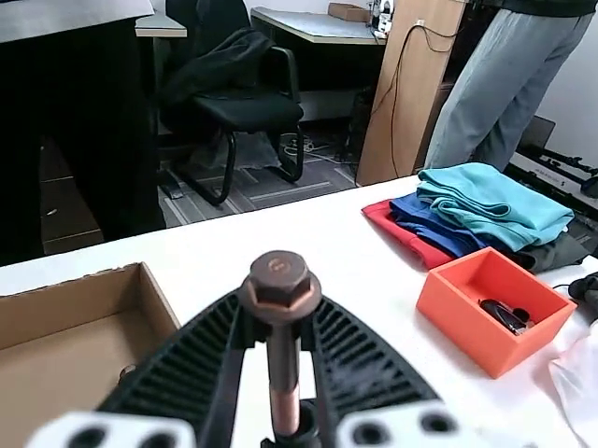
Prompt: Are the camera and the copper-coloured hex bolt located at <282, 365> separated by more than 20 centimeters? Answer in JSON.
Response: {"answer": false}

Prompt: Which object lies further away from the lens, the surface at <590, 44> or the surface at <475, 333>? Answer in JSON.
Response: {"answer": "surface at <590, 44>"}

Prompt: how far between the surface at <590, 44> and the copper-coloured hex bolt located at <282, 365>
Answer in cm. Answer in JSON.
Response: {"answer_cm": 265}

